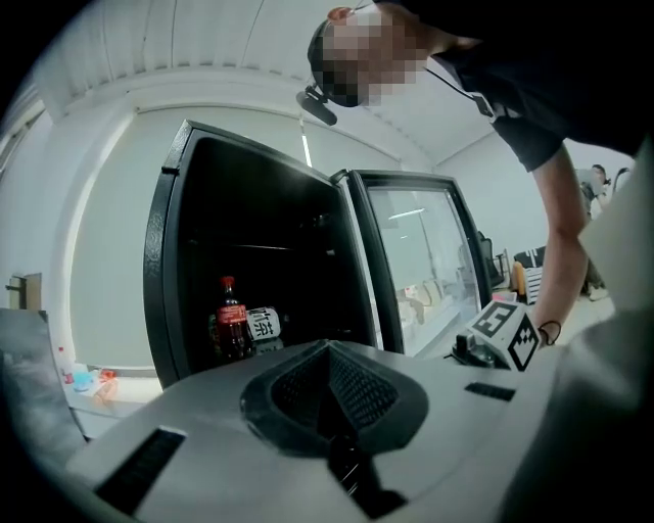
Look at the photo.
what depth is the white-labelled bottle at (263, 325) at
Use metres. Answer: 0.355 metres
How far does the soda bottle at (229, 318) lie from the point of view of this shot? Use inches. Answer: 10.0 inches
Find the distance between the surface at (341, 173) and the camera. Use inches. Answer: 14.7 inches
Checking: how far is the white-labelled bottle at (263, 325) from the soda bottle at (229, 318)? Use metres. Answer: 0.117 metres
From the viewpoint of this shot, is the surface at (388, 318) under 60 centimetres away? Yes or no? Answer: Yes
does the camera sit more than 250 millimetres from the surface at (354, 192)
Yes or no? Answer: Yes
